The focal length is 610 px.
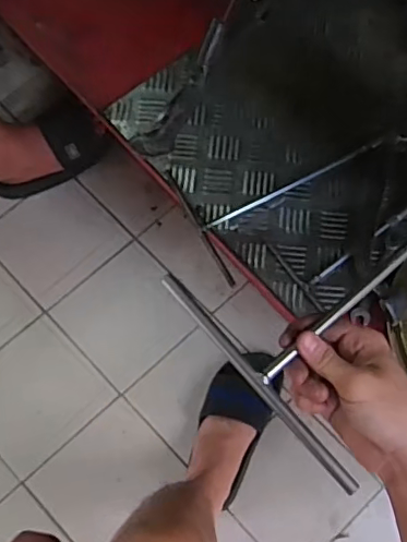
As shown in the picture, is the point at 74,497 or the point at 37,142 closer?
the point at 74,497

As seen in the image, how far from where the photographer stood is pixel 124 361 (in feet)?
3.334

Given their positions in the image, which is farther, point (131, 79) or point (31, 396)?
point (31, 396)

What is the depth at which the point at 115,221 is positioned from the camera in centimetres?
113.2

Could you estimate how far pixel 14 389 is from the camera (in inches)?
40.13

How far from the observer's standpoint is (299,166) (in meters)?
0.765

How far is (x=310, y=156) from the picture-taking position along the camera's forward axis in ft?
2.526

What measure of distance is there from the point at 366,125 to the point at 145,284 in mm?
469

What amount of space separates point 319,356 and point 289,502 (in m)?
0.558

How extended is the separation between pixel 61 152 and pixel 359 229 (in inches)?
23.70

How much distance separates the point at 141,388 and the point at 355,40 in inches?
24.04

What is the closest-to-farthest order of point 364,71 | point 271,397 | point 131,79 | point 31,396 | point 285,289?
point 271,397 < point 285,289 < point 364,71 < point 131,79 < point 31,396

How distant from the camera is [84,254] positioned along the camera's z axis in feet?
3.646

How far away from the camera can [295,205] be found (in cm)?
74.3

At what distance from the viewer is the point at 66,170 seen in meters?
1.139

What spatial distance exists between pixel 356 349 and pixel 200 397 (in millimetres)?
568

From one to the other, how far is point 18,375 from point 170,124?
22.27 inches

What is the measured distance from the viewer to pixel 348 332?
44.2 centimetres

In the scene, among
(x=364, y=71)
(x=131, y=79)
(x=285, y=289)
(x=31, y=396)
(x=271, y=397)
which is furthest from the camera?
(x=31, y=396)

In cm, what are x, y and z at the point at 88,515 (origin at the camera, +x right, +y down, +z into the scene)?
(-17.0, 37.1, 92.9)

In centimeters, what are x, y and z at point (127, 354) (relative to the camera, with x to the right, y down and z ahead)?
(-12.1, 14.0, 102.1)

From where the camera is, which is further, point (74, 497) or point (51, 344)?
point (51, 344)

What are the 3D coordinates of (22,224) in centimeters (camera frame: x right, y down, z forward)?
(-31.3, -7.9, 114.0)
